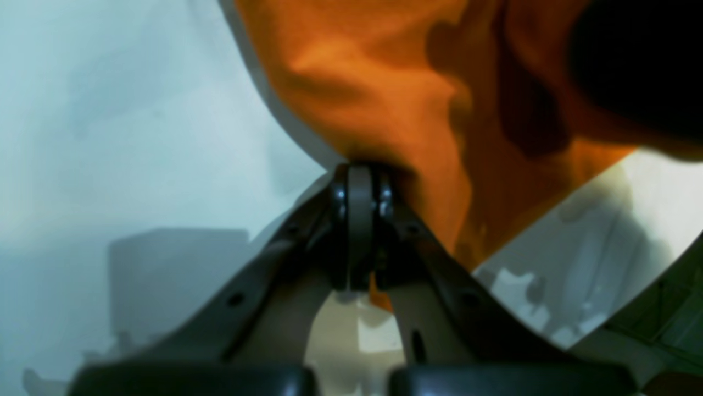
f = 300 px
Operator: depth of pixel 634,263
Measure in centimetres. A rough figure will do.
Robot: Depth: 18 cm.
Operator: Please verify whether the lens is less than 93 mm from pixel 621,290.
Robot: no
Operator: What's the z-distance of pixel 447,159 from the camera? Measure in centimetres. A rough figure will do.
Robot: The depth is 12 cm.
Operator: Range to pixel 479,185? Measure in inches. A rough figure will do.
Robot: The camera is 5 in from pixel 479,185.
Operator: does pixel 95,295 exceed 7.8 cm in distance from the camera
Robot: yes
